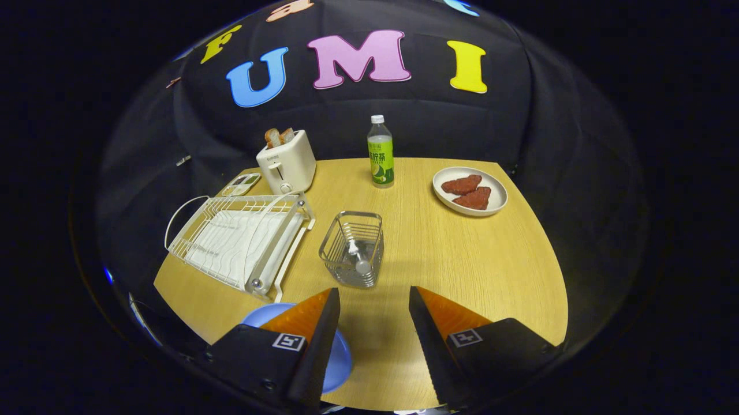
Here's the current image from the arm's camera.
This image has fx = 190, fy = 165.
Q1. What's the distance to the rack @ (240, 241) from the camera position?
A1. about 14.5 inches

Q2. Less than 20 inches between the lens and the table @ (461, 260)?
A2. yes

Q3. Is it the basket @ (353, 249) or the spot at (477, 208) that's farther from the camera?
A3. the spot at (477, 208)

